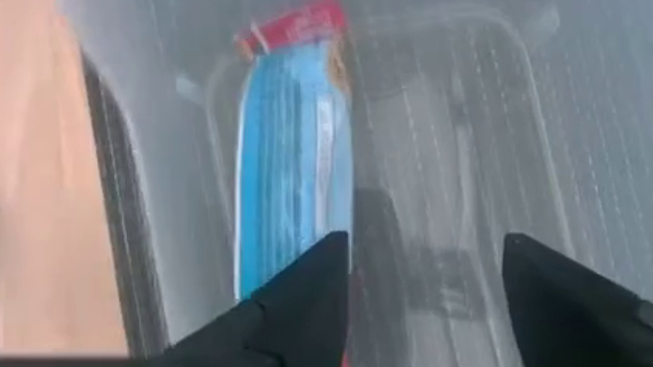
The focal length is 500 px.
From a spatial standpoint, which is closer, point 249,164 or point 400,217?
point 249,164

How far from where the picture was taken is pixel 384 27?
0.590 ft

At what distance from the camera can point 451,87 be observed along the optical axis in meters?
0.178

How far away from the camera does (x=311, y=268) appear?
0.087 m

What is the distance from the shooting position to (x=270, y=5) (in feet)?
0.593

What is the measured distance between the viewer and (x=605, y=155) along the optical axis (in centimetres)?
17.6

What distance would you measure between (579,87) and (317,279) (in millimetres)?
143

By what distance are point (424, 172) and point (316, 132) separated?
5.3 centimetres

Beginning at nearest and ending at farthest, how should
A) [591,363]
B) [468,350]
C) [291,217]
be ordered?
1. [591,363]
2. [291,217]
3. [468,350]

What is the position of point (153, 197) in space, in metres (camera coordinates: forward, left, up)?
(0.177, 0.058, -0.005)

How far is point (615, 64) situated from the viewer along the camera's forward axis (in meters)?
0.178

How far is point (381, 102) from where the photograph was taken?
0.585 ft

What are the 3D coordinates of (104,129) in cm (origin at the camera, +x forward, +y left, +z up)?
(17.9, 7.5, 1.9)

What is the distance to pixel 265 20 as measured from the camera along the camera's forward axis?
0.589 feet

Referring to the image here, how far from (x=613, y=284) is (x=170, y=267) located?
0.140 meters

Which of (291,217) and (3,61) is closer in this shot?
(291,217)

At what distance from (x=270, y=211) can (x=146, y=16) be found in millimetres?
91

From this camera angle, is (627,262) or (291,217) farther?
(627,262)

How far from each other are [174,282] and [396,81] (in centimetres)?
10.4

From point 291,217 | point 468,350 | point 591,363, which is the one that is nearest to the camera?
point 591,363

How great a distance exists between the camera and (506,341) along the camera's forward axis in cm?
17.2

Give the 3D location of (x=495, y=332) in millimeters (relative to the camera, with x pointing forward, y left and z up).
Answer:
(173, -60, -53)

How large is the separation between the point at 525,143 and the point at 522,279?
9.8 cm
